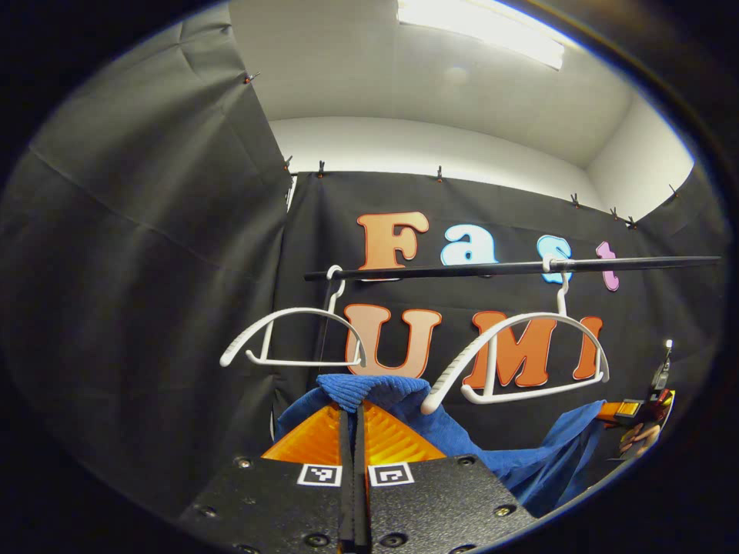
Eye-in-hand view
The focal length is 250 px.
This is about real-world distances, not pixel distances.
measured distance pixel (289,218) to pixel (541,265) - 992 mm
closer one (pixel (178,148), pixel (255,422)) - pixel (178,148)
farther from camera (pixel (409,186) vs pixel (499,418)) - pixel (409,186)
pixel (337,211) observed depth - 1010 mm
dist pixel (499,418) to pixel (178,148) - 1268 mm
